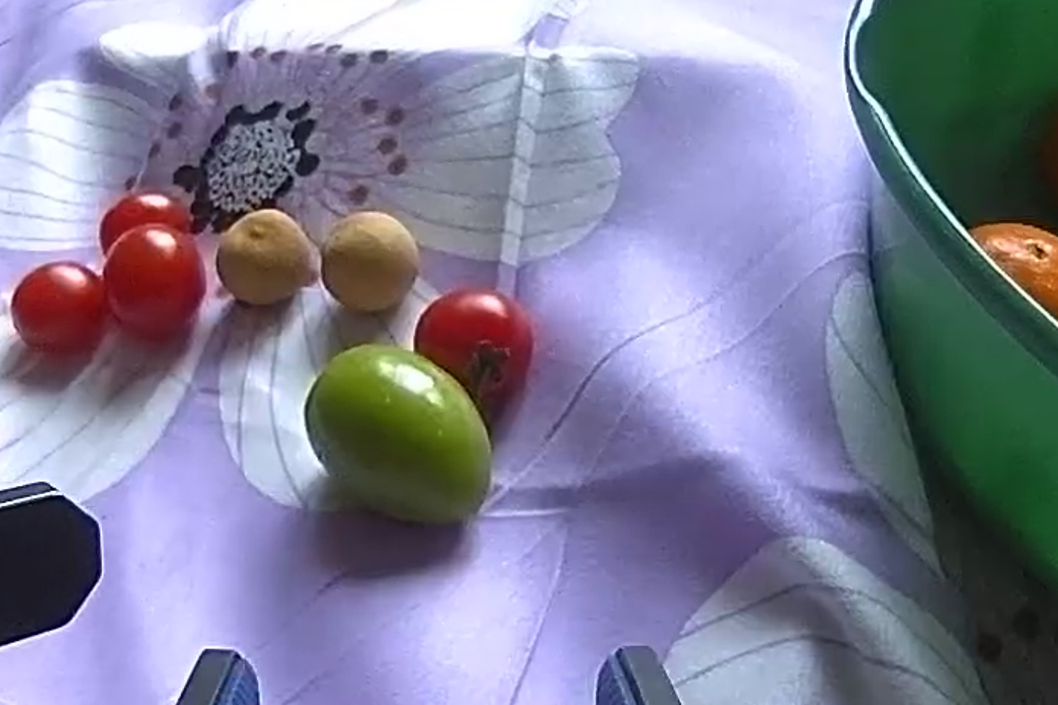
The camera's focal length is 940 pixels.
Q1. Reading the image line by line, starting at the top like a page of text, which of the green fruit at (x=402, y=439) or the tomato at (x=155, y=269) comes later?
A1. the green fruit

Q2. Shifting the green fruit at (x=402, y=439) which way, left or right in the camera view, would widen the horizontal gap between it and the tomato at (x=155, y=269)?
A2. right

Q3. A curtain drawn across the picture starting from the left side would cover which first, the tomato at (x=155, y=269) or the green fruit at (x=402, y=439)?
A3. the tomato

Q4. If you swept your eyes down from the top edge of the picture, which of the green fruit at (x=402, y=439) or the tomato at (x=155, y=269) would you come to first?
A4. the tomato

